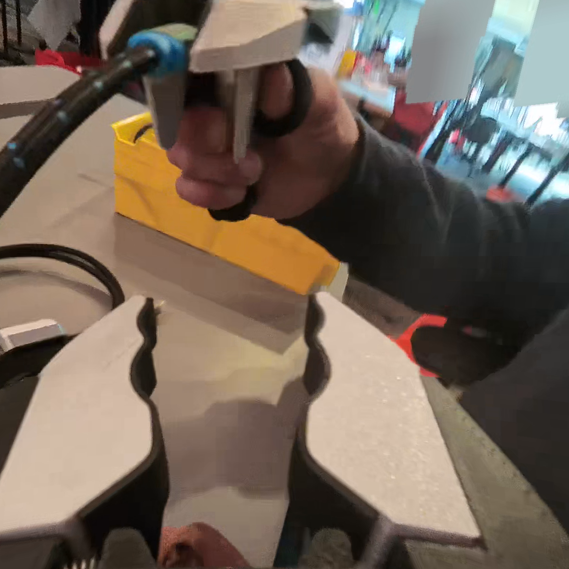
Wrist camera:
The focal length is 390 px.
The surface at (439, 143) and the surface at (78, 169): which of them is farther from the lens? The surface at (439, 143) is the farther one.
The surface at (214, 156) and the surface at (207, 336): which of them is farther from the lens? The surface at (207, 336) is the farther one.
The surface at (3, 174) and the surface at (236, 227): which of them is farther from the lens? The surface at (236, 227) is the farther one.
How far does the surface at (543, 336) lie from the point of view of this shot in cm? A rough figure will do. Its depth is about 27 cm.
